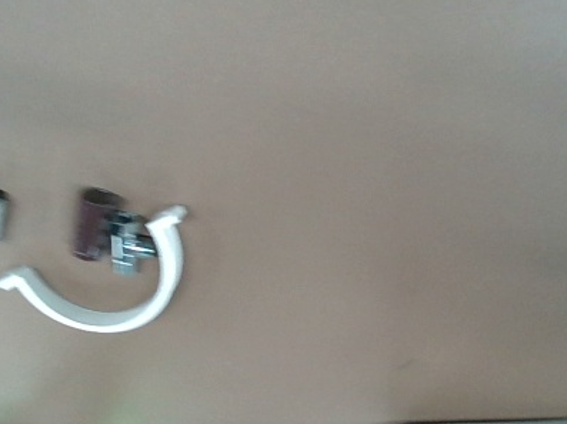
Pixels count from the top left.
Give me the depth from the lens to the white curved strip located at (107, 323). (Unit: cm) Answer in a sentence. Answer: In camera coordinates, the white curved strip located at (107, 323) has a depth of 53.7 cm.
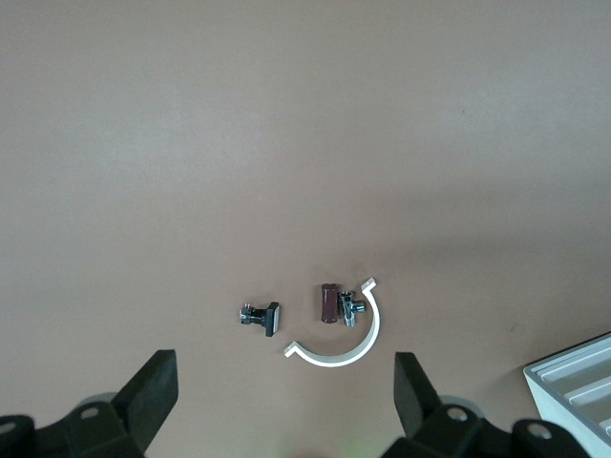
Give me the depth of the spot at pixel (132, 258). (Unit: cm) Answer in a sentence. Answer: In camera coordinates, the spot at pixel (132, 258) has a depth of 61.9 cm.
